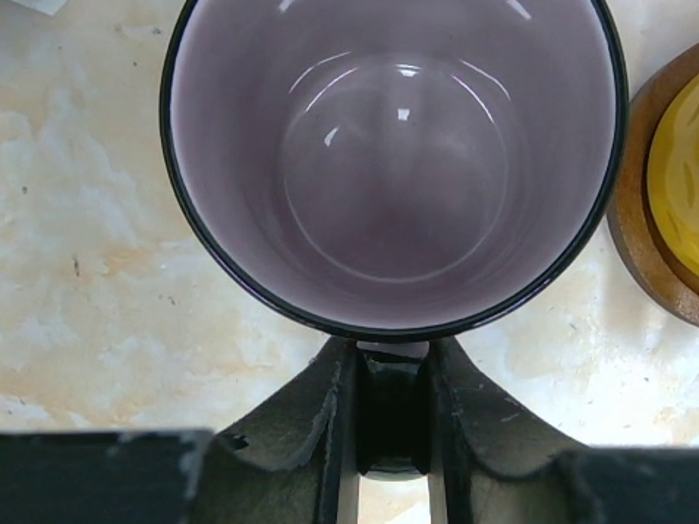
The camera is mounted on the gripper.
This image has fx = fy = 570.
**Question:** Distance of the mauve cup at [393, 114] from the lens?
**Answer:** 7.1 in

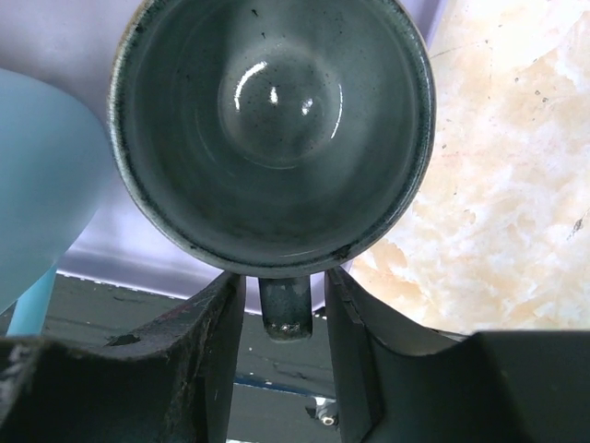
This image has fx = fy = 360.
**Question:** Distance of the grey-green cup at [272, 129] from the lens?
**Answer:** 5.2 in

